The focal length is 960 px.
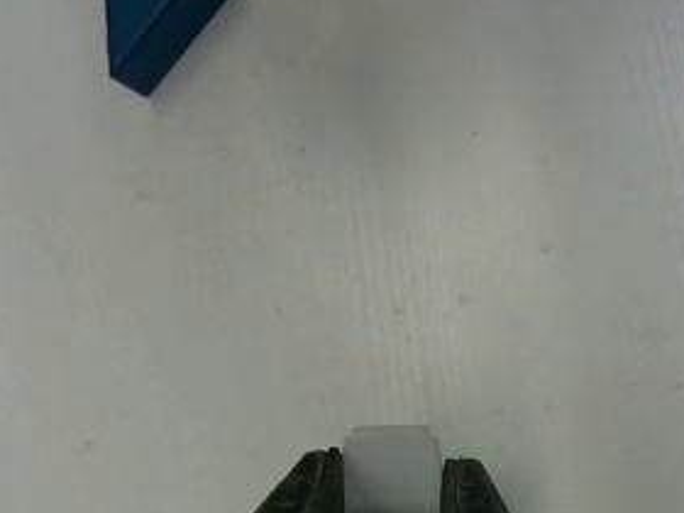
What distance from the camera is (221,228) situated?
1.252 feet

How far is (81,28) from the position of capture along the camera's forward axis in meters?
0.41

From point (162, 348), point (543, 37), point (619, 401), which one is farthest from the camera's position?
point (162, 348)

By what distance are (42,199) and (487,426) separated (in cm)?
20.3

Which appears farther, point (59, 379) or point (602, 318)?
point (59, 379)

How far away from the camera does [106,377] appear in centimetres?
38.8

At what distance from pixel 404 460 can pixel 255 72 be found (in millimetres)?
263

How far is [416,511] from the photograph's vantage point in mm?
144

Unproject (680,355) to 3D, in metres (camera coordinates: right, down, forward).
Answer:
(0.120, 0.035, 0.326)

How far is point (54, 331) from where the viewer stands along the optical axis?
39.7 cm

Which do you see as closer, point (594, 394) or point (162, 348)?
point (594, 394)

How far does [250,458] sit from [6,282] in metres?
0.13

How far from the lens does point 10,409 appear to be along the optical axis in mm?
398

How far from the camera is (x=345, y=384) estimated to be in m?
0.36

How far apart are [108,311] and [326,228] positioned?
9.5 cm

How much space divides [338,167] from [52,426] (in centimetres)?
15.6

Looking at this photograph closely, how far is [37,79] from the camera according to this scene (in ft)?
1.35

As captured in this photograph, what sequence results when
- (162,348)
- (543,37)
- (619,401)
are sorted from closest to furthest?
1. (619,401)
2. (543,37)
3. (162,348)

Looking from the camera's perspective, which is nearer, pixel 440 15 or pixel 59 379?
pixel 440 15

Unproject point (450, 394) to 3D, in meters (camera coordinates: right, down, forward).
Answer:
(0.040, 0.051, 0.348)

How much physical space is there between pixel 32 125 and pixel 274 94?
0.10 metres

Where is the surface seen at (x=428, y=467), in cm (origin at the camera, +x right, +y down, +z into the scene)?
(1.4, 3.3, 14.6)

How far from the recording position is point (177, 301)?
38.3 centimetres
